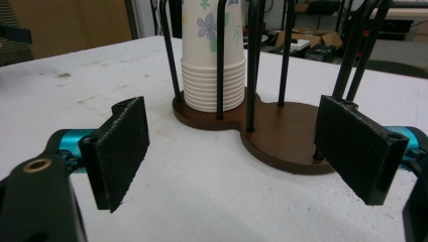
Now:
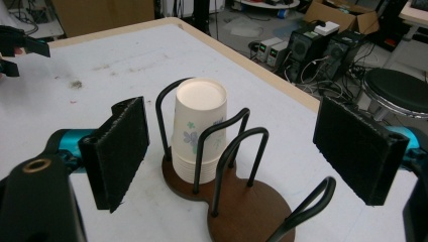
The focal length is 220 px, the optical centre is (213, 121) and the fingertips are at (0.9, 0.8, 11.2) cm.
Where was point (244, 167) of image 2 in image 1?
[268, 97]
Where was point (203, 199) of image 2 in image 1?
[231, 123]
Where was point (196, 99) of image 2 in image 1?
out of view
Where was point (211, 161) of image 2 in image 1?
[236, 65]
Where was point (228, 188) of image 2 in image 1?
[258, 109]
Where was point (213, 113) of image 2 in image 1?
out of view
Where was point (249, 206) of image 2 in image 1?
[289, 118]
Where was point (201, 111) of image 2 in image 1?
out of view
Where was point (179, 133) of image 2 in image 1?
[191, 26]
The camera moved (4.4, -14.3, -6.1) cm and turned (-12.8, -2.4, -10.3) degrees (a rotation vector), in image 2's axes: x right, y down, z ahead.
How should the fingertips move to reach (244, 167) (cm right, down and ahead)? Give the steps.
Same point in image 1: (268, 97)
Lens distortion: small
Corrected for the turn = (268, 97) rotated by (12.8, 2.4, 10.3) degrees = (289, 57)
Shift in y = 57 - 167 = -110 px
Pixels from centre = 57 - 121 = -64 px
Depth = (focal length * move down - pixels from centre * move ahead) / shift = (220 * (-14.3) - (-64) * (-6.1)) / (-110) = (-3146 - 390.4) / (-110) = -3536.4 / (-110) = 32.1 cm
Right of the camera = (x - centre x) * depth / focal length = (244 - 213) * 32.1 / 220 = 4.5 cm
Down from the camera = (y - centre y) * depth / focal length = (167 - 121) * 32.1 / 220 = 6.7 cm
From the fingertips = (right, down, depth) - fingertips = (4.5, 6.7, 32.1) - (0.9, 0.8, 11.2) = (3.6, 5.9, 20.9) cm
Between the fingers? no
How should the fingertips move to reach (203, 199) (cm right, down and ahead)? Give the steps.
Same point in image 1: (231, 123)
Lens distortion: small
Corrected for the turn = (231, 123) rotated by (12.8, 2.4, 10.3) degrees = (245, 77)
Shift in y = 77 - 199 = -122 px
Pixels from centre = 77 - 121 = -44 px
Depth = (focal length * move down - pixels from centre * move ahead) / shift = (220 * (-14.3) - (-44) * (-6.1)) / (-122) = (-3146 - 268.4) / (-122) = -3414.4 / (-122) = 28.0 cm
Right of the camera = (x - centre x) * depth / focal length = (203 - 213) * 28.0 / 220 = -1.3 cm
Down from the camera = (y - centre y) * depth / focal length = (199 - 121) * 28.0 / 220 = 9.9 cm
From the fingertips = (right, down, depth) - fingertips = (-1.3, 9.9, 28.0) - (0.9, 0.8, 11.2) = (-2.2, 9.1, 16.8) cm
Between the fingers? no
